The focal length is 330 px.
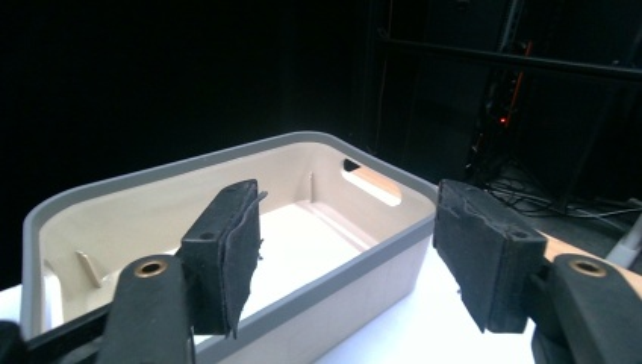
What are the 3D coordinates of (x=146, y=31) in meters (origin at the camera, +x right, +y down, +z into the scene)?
(-0.406, -0.355, 0.763)

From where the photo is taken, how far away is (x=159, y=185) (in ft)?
0.96

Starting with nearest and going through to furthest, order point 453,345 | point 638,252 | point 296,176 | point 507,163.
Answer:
point 453,345
point 296,176
point 638,252
point 507,163

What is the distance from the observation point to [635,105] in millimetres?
1277

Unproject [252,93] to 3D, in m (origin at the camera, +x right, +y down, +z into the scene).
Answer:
(-0.215, -0.286, 1.047)

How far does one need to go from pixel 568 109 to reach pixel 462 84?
486 mm

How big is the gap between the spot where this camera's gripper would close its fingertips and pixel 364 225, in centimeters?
24.3

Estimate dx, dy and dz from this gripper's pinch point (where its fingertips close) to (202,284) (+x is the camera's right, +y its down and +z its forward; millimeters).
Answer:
(-34, 14, -42)

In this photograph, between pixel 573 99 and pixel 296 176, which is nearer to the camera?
pixel 296 176

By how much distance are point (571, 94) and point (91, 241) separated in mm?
1690

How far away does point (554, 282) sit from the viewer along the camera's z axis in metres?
0.06

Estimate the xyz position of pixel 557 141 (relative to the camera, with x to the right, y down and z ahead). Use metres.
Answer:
(1.044, -0.180, 1.428)

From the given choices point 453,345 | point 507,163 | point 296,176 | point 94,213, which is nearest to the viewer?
point 453,345

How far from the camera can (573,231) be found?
4.693 ft

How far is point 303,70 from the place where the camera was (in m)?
1.16

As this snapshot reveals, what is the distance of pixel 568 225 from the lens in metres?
1.47

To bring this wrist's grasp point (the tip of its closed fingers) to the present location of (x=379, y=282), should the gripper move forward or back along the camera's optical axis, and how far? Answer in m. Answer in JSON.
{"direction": "forward", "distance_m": 0.120}

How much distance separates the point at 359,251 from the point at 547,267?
269 millimetres

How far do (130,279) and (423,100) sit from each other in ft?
4.54

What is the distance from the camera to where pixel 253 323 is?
0.519ft

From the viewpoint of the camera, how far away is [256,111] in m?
1.09

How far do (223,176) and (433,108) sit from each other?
1201mm

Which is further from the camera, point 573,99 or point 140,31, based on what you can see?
point 573,99

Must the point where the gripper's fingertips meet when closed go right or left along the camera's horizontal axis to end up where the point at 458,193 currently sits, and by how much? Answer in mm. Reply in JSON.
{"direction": "right", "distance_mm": 29}

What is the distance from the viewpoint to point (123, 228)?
28.8cm

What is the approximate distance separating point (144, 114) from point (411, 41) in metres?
0.90

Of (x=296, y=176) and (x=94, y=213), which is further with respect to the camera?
(x=296, y=176)
